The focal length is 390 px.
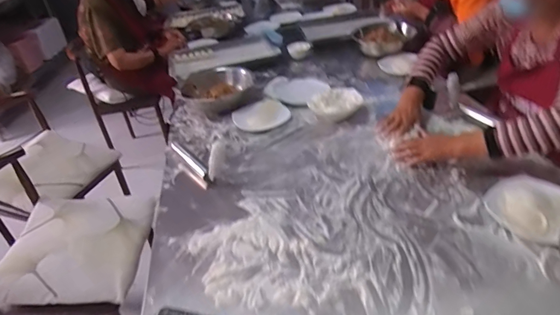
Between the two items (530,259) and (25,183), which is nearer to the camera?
(530,259)

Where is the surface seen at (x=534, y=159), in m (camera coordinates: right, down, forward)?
(0.618, 0.006, 0.950)

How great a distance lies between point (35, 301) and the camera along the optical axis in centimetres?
93.2

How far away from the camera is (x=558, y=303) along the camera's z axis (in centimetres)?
69.4

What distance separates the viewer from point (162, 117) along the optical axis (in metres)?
2.08

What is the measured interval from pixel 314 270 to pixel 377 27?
4.062 feet

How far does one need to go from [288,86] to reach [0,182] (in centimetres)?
103.7

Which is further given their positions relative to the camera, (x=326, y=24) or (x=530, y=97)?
(x=326, y=24)

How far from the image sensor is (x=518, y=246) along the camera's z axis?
76.2 centimetres

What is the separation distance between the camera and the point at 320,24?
1.96 metres

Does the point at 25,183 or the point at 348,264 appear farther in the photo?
the point at 25,183

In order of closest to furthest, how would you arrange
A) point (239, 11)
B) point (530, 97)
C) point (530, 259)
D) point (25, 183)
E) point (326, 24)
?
point (530, 259)
point (530, 97)
point (25, 183)
point (326, 24)
point (239, 11)

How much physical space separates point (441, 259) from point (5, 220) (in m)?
1.39

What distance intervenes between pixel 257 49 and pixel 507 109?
1.02 meters

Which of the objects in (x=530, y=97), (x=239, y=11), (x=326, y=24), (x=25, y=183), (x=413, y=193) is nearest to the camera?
(x=413, y=193)

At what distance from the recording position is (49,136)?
1.44 meters

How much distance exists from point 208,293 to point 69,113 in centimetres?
202.5

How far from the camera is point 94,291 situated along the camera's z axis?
0.96 metres

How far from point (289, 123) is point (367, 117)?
243 mm

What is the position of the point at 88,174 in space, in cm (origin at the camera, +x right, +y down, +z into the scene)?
(-68.2, 6.0, 139.6)

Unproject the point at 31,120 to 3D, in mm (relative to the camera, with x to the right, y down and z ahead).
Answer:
(-1461, -217, 2303)

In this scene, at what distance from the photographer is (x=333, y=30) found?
186.5 centimetres

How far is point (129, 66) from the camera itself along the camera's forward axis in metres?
1.79
